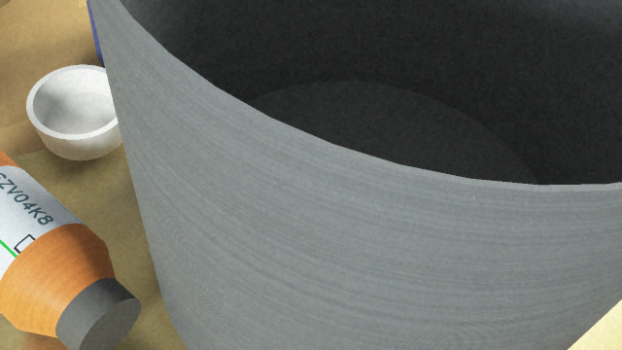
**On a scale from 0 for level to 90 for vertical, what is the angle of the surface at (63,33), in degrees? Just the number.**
0

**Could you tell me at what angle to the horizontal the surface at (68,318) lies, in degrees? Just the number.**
40

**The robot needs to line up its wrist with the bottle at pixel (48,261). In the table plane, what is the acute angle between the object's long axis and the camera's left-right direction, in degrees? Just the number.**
40

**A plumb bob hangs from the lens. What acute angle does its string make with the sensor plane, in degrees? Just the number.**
53

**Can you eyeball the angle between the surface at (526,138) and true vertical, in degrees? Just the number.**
2

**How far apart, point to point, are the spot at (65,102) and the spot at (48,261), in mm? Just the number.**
121

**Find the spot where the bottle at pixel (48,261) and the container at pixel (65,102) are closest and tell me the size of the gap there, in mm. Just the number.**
22

